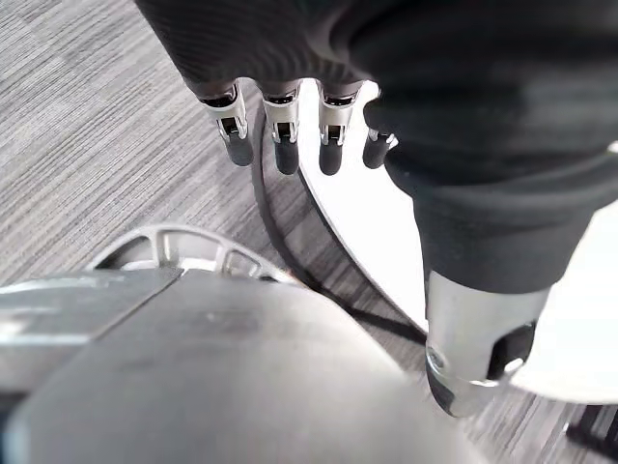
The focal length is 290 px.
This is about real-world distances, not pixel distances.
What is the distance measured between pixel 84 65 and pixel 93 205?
10.11 inches

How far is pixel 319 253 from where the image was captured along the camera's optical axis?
0.567m

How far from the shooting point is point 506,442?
600 mm

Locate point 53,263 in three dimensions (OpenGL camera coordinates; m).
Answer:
(-0.431, -0.036, -0.478)

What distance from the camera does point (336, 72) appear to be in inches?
3.41

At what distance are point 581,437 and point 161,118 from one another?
3.509 ft

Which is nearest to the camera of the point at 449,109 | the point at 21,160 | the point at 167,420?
the point at 449,109

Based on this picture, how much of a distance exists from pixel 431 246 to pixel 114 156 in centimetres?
60.2

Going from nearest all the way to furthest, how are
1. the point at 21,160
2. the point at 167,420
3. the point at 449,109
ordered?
the point at 449,109 → the point at 167,420 → the point at 21,160

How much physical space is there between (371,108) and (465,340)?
0.068 meters

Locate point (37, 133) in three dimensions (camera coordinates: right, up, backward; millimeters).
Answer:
(-476, 183, -494)

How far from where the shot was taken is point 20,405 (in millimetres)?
139

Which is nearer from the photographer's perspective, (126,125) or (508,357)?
(508,357)

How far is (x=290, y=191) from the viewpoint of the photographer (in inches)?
22.35

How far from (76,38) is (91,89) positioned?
10.4cm

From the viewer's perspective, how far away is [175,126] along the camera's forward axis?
53.9 centimetres

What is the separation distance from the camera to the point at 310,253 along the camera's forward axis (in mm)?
565

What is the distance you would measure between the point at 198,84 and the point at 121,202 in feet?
1.648

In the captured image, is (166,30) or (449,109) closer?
(449,109)

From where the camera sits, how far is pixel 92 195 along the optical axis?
500mm

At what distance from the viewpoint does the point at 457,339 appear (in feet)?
0.281

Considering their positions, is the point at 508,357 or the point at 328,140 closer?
the point at 508,357

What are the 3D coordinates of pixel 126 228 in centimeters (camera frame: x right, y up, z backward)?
(-32.9, 2.2, -50.5)
